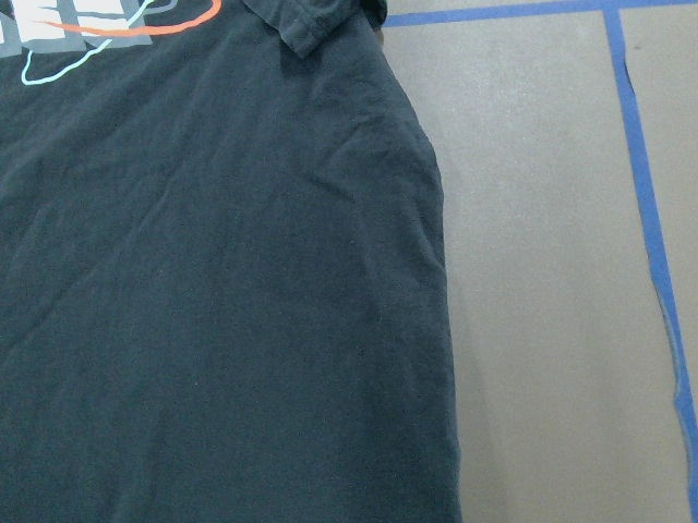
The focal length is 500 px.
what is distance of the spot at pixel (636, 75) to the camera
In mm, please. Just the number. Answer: 313
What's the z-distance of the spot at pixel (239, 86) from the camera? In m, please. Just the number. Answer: 0.346
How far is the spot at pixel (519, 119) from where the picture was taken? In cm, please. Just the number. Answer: 31.3
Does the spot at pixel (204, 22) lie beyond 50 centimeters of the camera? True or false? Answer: false
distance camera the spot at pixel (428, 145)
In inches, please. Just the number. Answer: 12.1
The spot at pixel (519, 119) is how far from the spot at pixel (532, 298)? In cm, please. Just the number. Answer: 11.5
